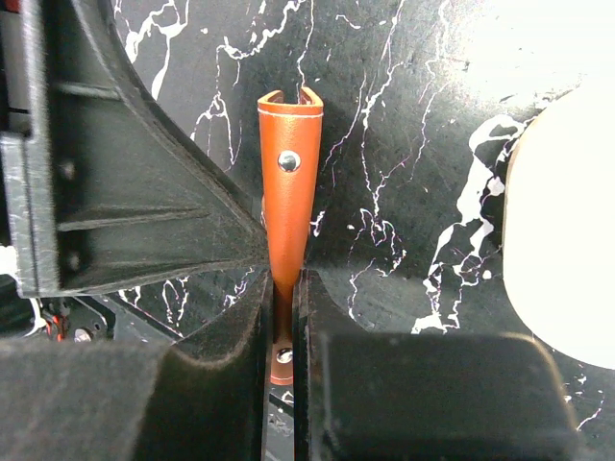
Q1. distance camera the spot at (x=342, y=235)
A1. roughly 8.2 inches

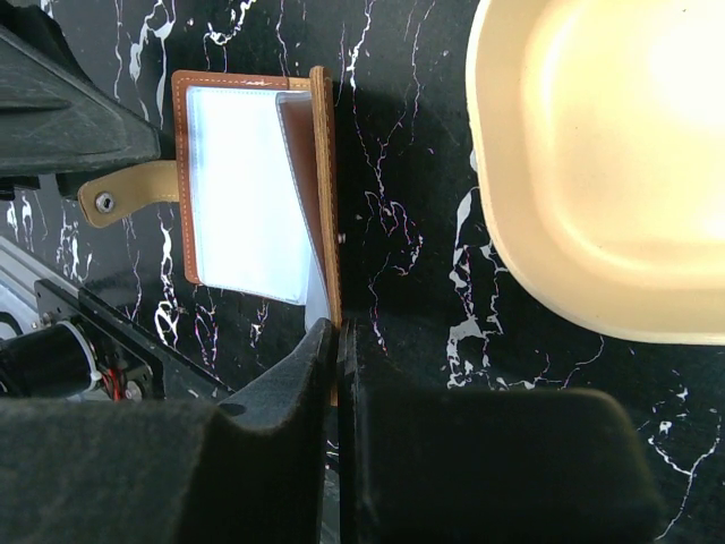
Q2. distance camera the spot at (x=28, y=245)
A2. roughly 16.8 inches

